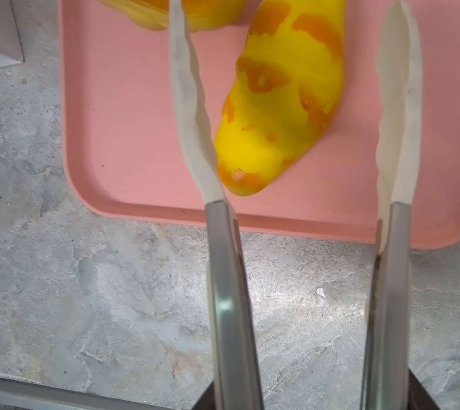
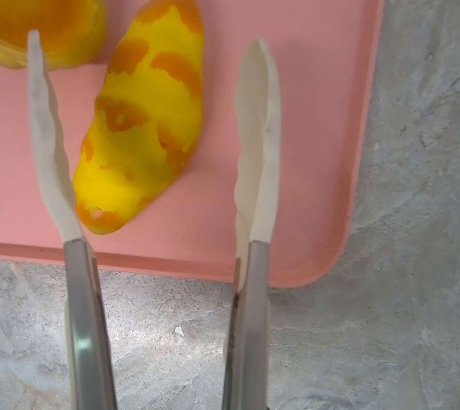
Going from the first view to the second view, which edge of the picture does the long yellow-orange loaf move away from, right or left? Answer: Right
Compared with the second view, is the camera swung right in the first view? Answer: No
